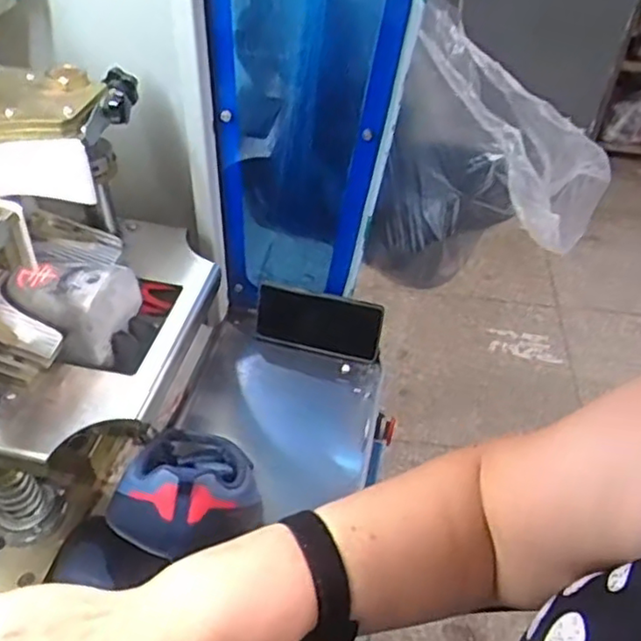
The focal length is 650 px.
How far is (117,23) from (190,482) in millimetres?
492

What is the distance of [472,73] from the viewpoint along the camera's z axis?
1.997 ft

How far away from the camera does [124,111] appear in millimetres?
604

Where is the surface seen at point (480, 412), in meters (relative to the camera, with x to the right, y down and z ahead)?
(0.439, 0.254, 1.793)

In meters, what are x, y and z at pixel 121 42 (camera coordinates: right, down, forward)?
(-0.215, -0.301, 0.706)

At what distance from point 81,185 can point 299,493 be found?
738 millimetres

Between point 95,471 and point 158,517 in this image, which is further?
point 95,471

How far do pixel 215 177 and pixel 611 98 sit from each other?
2.18 m

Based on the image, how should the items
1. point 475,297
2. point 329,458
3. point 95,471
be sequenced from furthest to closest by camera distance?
point 475,297 > point 329,458 > point 95,471

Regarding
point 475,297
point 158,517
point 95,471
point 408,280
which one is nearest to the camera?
point 158,517

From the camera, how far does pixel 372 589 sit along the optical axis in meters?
0.37

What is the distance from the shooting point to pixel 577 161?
26.31 inches

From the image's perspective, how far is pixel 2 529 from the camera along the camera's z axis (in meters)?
0.63

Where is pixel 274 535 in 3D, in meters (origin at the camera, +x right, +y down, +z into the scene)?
(-0.026, 0.124, 0.376)

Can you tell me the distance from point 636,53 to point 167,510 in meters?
2.49

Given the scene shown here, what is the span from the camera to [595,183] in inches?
25.65

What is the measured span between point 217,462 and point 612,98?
7.945 feet

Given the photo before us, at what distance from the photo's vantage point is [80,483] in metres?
0.69

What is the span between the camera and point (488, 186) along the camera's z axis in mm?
685

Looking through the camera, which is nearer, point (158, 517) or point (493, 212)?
point (158, 517)

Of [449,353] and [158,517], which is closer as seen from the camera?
[158,517]

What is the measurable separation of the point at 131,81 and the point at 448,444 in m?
1.35

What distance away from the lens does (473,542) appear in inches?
15.14
